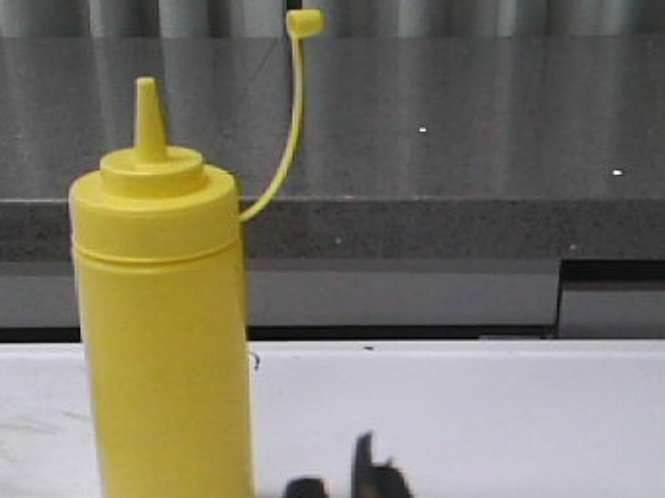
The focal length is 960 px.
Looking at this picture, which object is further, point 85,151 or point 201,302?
point 85,151

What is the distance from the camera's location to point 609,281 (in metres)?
0.598

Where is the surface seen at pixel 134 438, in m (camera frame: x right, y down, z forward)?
(-0.074, 0.071, 0.360)

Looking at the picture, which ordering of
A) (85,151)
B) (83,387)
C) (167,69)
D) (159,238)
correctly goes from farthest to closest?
1. (167,69)
2. (85,151)
3. (83,387)
4. (159,238)

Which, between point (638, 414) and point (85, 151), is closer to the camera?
point (638, 414)

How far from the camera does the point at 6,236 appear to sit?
574 millimetres

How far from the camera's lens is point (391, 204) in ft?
1.892

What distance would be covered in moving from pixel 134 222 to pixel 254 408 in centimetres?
22.0

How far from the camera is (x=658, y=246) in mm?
579

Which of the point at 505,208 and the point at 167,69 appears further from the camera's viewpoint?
the point at 167,69

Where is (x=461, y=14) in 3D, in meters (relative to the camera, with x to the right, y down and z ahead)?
(0.156, -0.281, 1.175)

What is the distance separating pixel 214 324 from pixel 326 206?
0.769 ft

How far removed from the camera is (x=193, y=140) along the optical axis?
2.297 ft

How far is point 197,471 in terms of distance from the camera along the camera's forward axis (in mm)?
369

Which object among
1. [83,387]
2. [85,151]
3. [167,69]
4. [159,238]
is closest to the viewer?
[159,238]

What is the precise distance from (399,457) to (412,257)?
0.149 meters

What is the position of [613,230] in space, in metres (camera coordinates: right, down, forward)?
(0.167, -0.011, 0.577)

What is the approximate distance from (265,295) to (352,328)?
0.194ft

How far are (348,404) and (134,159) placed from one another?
0.228m

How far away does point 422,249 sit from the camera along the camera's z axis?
58.7cm

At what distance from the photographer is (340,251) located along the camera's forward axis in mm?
590

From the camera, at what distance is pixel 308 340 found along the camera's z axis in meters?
0.616

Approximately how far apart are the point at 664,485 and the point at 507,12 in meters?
0.792
